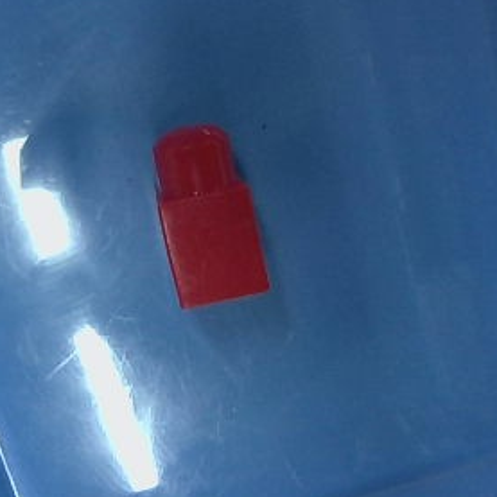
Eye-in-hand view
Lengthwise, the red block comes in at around 5.9 centimetres.
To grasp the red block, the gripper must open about 3.1 centimetres.
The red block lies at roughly 27.3 centimetres from the camera.
